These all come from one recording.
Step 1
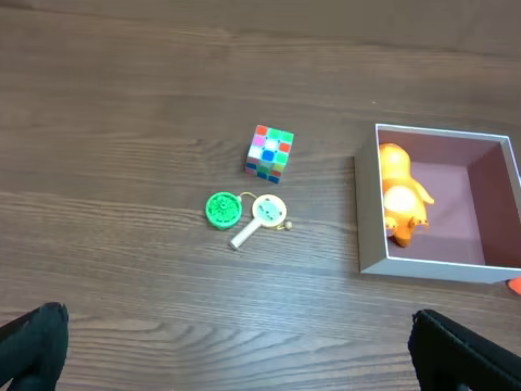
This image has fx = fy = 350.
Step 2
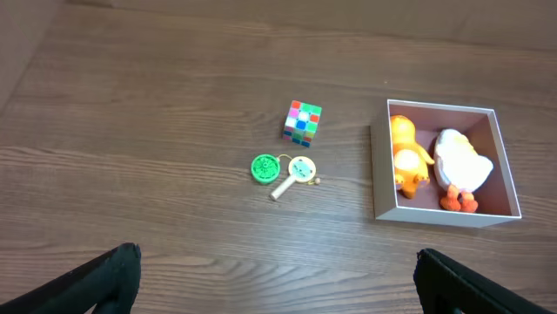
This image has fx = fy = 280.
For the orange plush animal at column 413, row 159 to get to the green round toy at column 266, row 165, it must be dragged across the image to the left.
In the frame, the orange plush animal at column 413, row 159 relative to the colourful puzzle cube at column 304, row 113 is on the right.
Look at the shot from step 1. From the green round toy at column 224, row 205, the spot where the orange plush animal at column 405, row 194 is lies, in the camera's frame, 0.245 m right, 0.015 m up and 0.033 m back.
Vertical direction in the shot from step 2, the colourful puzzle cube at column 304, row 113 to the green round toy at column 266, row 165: down.
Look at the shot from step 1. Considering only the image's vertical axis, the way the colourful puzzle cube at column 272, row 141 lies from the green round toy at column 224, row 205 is up.
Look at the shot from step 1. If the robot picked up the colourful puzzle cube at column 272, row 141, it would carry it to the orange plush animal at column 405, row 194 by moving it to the right in the frame.
